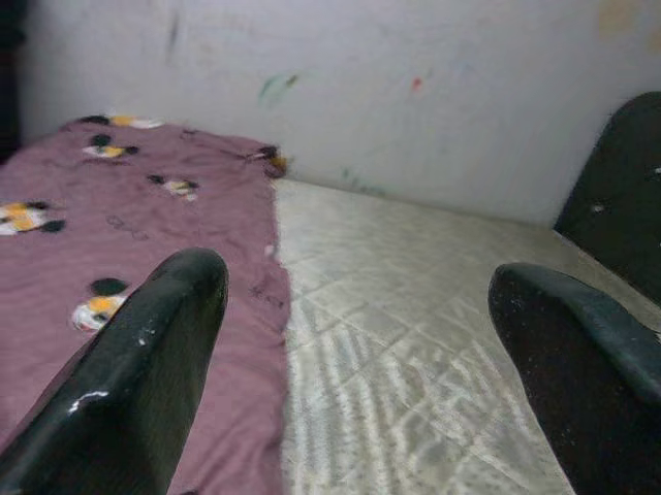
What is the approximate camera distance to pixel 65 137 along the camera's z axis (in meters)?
1.037

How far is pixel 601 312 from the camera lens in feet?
0.226

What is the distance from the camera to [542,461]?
576 mm

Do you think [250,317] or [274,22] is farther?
[274,22]

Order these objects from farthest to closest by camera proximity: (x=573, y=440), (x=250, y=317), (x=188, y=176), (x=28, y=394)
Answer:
(x=188, y=176) > (x=250, y=317) > (x=28, y=394) > (x=573, y=440)

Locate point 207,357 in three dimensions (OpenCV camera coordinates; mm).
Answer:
(-27, 23, 91)

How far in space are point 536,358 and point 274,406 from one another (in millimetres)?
469

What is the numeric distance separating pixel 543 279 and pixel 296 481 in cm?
46.3

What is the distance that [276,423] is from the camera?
48.5cm

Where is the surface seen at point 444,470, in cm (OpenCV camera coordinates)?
(13.9, 27.7, 52.3)

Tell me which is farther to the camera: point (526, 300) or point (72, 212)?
point (72, 212)

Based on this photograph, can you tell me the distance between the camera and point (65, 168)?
917 millimetres

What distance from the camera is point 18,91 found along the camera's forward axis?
3.634 ft

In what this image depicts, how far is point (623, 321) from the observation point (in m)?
0.067

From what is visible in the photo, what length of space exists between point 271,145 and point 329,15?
0.396 meters

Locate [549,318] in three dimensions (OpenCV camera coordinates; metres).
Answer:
(0.040, 0.013, 0.077)

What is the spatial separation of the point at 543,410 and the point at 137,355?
7.3 cm

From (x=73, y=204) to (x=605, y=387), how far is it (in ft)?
3.061

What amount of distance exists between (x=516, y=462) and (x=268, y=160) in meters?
0.984

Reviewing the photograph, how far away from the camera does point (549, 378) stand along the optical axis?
3.04 inches

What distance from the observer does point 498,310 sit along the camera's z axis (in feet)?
0.323

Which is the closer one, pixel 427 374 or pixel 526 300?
pixel 526 300

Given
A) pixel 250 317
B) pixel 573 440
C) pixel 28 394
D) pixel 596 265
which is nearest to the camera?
pixel 573 440
